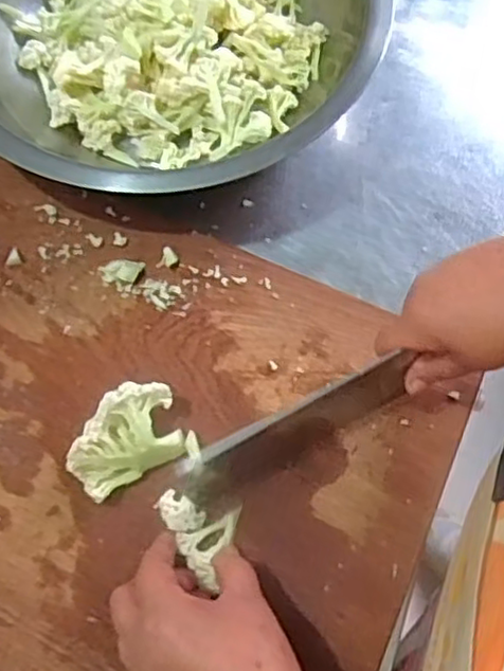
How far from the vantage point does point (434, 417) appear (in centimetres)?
50.4

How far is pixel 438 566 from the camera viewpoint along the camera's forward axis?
119.6cm

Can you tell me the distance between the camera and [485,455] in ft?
3.916

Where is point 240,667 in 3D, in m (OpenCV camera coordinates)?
(-0.004, 0.165, 0.377)

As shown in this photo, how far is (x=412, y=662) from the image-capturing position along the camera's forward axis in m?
0.612

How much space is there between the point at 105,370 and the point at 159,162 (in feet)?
0.626

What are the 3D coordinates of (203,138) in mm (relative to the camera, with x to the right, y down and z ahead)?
(-41, -170, 602)

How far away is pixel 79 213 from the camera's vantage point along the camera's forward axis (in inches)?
22.40

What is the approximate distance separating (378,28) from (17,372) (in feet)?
1.244

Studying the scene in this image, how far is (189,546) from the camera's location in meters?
0.482

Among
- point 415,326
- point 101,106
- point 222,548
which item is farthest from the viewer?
point 101,106

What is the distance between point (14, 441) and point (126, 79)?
0.968 feet

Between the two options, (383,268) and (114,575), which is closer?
(114,575)

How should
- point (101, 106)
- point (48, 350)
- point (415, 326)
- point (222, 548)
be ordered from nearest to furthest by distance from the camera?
point (415, 326) < point (222, 548) < point (48, 350) < point (101, 106)

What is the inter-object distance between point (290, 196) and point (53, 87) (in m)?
0.222

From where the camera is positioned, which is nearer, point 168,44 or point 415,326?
point 415,326

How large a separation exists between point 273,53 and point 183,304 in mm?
237

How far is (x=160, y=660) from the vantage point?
0.395m

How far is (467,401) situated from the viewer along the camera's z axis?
506 mm

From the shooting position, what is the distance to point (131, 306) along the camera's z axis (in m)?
0.543

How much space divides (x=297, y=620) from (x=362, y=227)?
11.95 inches

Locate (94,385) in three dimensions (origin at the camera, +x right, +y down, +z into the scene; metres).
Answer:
(-0.111, 0.034, 0.528)

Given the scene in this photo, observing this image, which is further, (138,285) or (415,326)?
(138,285)
